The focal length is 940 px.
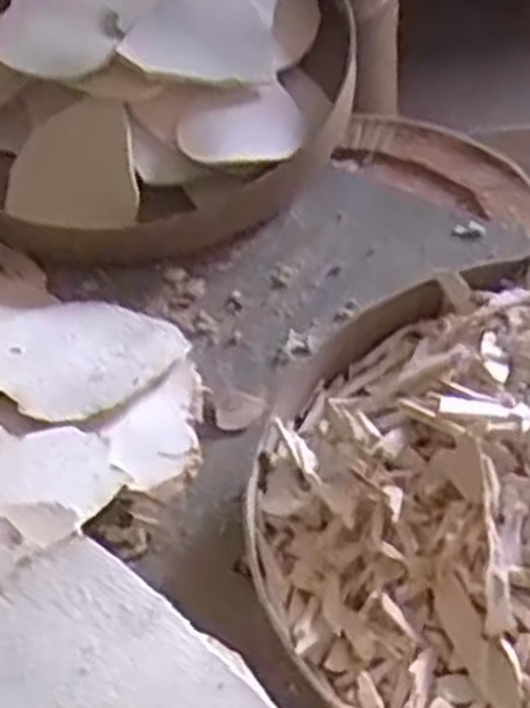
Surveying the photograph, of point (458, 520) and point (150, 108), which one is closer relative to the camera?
point (458, 520)

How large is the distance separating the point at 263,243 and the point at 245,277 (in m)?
0.031

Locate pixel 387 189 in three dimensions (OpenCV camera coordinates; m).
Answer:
(0.083, -0.110, 0.641)

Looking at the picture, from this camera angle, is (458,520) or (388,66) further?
(388,66)

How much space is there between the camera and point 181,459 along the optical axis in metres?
0.478

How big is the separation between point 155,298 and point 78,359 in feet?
0.272

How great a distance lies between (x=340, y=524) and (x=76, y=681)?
0.463 feet

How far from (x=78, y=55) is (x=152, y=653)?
43.6 cm

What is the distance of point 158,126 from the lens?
0.632m

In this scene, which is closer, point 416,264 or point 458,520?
point 458,520

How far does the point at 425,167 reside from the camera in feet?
2.187

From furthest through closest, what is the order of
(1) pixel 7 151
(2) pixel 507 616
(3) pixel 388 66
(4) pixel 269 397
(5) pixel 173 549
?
(3) pixel 388 66, (1) pixel 7 151, (4) pixel 269 397, (5) pixel 173 549, (2) pixel 507 616

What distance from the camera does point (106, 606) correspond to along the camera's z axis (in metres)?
0.356

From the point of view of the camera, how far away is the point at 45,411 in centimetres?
49.9

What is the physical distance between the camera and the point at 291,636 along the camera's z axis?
0.400 m

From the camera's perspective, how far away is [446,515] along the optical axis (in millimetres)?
411

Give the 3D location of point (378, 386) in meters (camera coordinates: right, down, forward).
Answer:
(0.061, 0.018, 0.501)

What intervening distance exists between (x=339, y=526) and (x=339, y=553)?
13 mm

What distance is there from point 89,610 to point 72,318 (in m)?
0.246

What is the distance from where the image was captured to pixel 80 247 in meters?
0.615

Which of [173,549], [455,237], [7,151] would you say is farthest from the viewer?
[7,151]

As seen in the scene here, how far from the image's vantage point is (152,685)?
33.7 cm

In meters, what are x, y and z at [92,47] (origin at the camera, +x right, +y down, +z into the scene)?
(-0.112, -0.199, 0.646)
